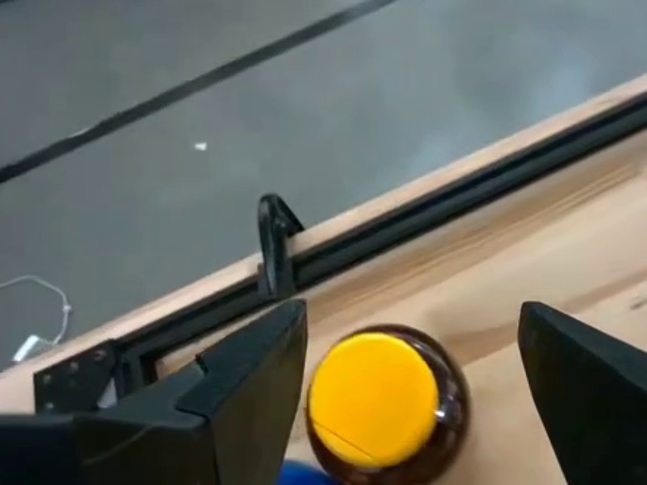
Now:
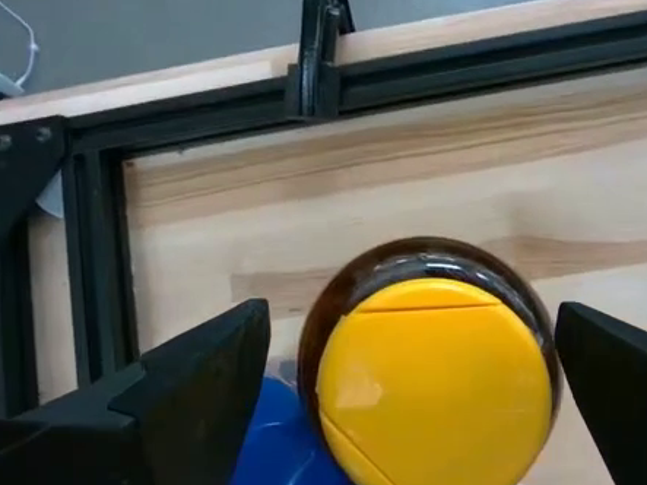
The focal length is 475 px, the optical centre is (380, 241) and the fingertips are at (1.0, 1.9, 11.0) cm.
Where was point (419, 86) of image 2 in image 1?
[348, 254]
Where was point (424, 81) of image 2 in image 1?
[350, 250]
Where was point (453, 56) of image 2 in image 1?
[364, 230]
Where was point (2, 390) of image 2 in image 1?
out of view
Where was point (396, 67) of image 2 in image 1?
[330, 247]
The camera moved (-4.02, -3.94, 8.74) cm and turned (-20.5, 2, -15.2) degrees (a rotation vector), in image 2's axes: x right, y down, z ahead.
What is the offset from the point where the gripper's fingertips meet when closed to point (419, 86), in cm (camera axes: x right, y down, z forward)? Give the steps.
In image 1: (348, 254)
Lens distortion: small
Corrected for the turn = (348, 254) rotated by (20.5, -2, 15.2) degrees = (350, 68)
Parallax in x = 350 - 419 = -69 px
Pixels from centre = 350 - 380 = -30 px
Depth = (focal length × move right - pixels from centre × move ahead) / parallax = (475 × (-4.02) - (-30) × 8.74) / (-69) = (-1909.5 - (-262.2)) / (-69) = -1647.3 / (-69) = 23.9 cm
Right of the camera = (x - centre x) × depth / focal length = (419 - 380) × 23.9 / 475 = 2.0 cm
Down from the camera = (y - centre y) × depth / focal length = (86 - 241) × 23.9 / 475 = -7.8 cm
From the fingertips = (right, down, depth) - fingertips = (2.0, -7.8, 23.9) - (1.0, 1.9, 11.0) = (1.0, -9.7, 12.9) cm
Between the fingers? no
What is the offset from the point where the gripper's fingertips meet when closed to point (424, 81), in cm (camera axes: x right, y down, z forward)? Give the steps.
In image 1: (350, 250)
Lens distortion: small
Corrected for the turn = (350, 250) rotated by (20.5, -2, 15.2) degrees = (353, 64)
Parallax in x = 353 - 424 = -71 px
Pixels from centre = 353 - 380 = -27 px
Depth = (focal length × move right - pixels from centre × move ahead) / parallax = (475 × (-4.02) - (-27) × 8.74) / (-71) = (-1909.5 - (-235.98)) / (-71) = -1673.52 / (-71) = 23.6 cm
Right of the camera = (x - centre x) × depth / focal length = (424 - 380) × 23.6 / 475 = 2.2 cm
Down from the camera = (y - centre y) × depth / focal length = (81 - 241) × 23.6 / 475 = -7.9 cm
From the fingertips = (right, down, depth) - fingertips = (2.2, -7.9, 23.6) - (1.0, 1.9, 11.0) = (1.2, -9.8, 12.6) cm
Between the fingers? no
